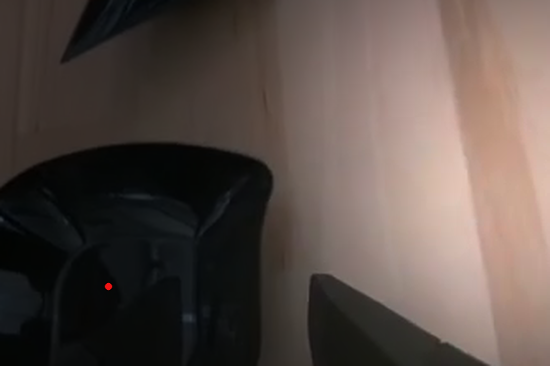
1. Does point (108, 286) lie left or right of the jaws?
Left.
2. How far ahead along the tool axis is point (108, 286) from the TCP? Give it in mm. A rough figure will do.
About 20 millimeters.
